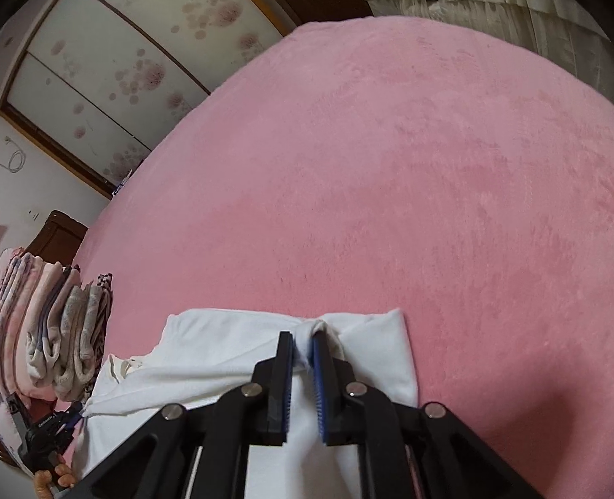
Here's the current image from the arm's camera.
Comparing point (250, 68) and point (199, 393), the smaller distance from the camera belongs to point (199, 393).
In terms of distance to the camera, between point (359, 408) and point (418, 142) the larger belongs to point (418, 142).
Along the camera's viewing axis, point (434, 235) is 125mm out.
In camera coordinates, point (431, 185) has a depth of 140mm.
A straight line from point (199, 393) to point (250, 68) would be 1050mm long.
